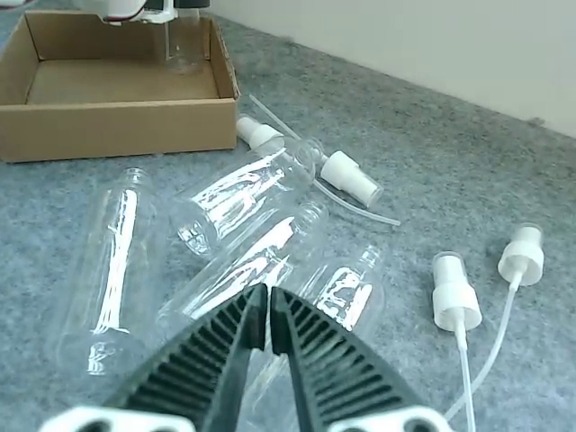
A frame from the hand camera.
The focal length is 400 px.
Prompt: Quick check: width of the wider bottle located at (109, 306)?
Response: 4.5 cm

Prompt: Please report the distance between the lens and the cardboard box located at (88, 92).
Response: 33.0 cm

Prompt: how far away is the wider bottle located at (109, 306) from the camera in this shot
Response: 20.3 cm

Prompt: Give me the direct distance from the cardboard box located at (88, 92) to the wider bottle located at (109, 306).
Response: 20.8 cm

